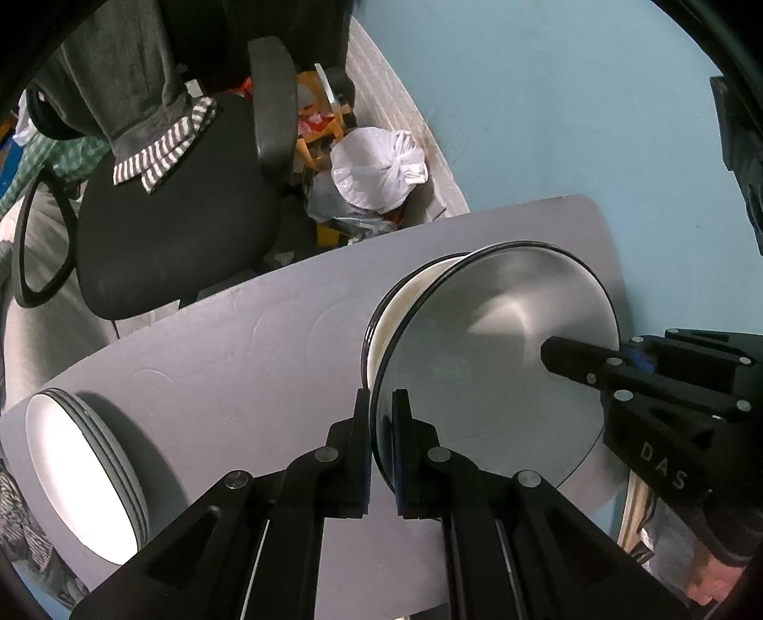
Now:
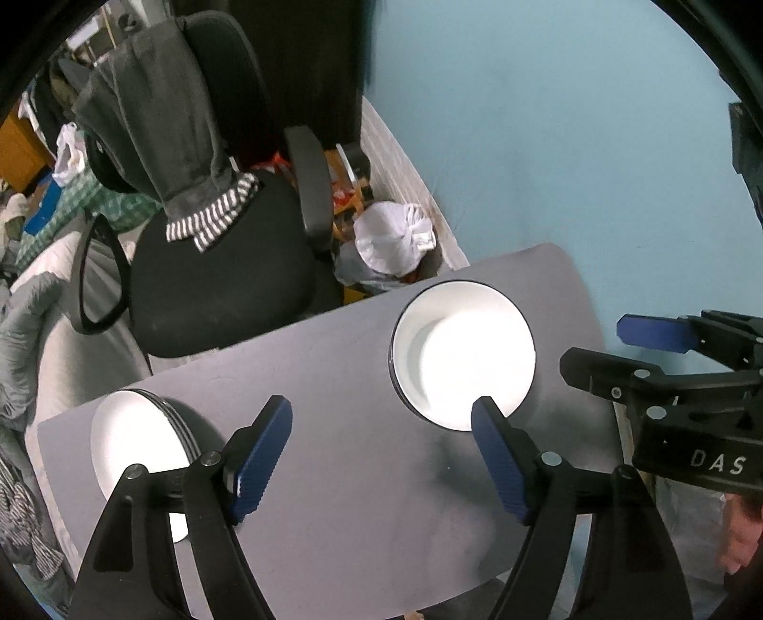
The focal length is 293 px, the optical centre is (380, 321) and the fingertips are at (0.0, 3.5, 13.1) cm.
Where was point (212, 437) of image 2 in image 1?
[144, 445]
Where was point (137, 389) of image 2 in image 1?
[56, 391]
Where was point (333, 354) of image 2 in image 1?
[287, 335]
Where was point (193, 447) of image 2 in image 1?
[118, 463]
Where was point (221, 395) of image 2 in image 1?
[150, 391]
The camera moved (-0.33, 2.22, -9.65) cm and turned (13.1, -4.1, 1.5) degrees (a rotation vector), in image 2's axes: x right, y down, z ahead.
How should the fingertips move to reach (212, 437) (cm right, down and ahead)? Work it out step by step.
Match in image 1: (144, 445)
Lens distortion: too large to triangulate
Depth by eye ~ 25.2 cm
Right of the camera ~ -17.5 cm
Down from the camera ~ 12.1 cm
From the fingertips = (right, down, depth) - fingertips = (-17.5, 12.1, 25.2) - (0.0, 3.5, 13.1) = (-17.5, 8.6, 12.1) cm
Is that point where the fingertips would close? no
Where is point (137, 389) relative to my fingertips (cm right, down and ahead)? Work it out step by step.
Match in image 1: (56, 391)
Lens distortion: too large to triangulate
Depth by eye ~ 21.8 cm
Right of the camera ~ -24.9 cm
Down from the camera ~ 7.0 cm
From the fingertips = (right, down, depth) - fingertips = (-24.9, 7.0, 21.8) - (0.0, 3.5, 13.1) = (-24.9, 3.5, 8.7) cm
Is that point where the fingertips would close? no
